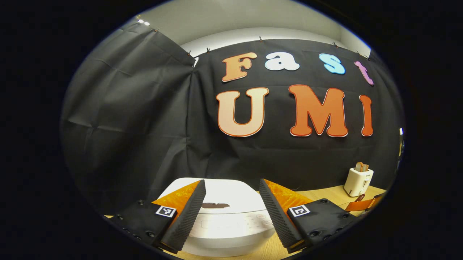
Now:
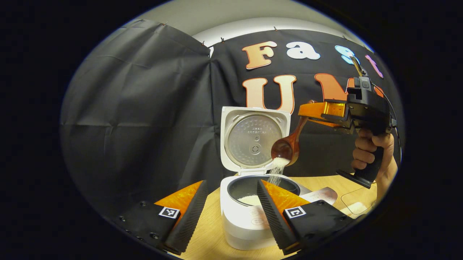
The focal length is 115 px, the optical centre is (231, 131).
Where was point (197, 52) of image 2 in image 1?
[181, 62]
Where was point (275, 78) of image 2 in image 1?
[248, 91]
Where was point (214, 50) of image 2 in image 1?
[198, 61]
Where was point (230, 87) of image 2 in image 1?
[206, 99]
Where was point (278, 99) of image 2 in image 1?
[248, 113]
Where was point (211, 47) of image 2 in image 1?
[196, 57]
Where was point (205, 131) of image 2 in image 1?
[177, 142]
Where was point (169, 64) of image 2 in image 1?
[150, 73]
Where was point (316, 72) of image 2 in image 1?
[292, 83]
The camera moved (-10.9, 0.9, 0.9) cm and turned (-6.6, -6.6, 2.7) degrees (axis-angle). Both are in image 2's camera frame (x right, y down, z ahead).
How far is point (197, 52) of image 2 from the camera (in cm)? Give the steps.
Match in image 1: (181, 62)
Lens distortion: too large to triangulate
Depth by eye ≈ 80.0 cm
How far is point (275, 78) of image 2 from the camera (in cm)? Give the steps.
Match in image 1: (248, 91)
Lens distortion: too large to triangulate
Depth by eye ≈ 60.6 cm
